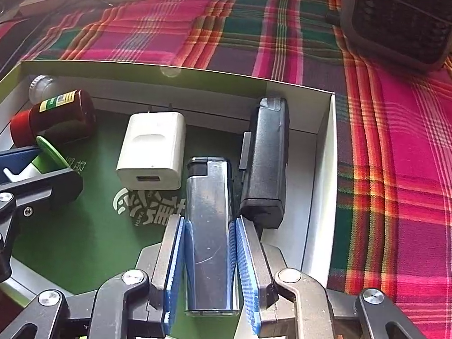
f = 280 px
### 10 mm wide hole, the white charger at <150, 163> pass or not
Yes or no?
No

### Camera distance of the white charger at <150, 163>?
134 mm

